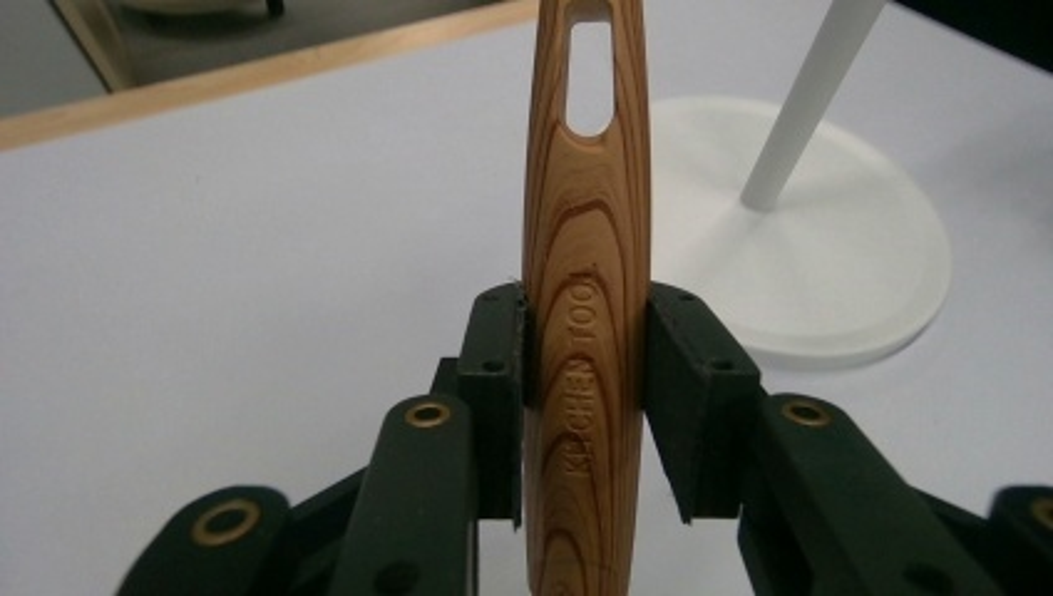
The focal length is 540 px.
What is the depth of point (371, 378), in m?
0.238
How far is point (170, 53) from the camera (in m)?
1.494
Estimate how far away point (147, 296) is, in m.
0.258
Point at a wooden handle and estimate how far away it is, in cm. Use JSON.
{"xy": [587, 234], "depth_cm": 9.3}
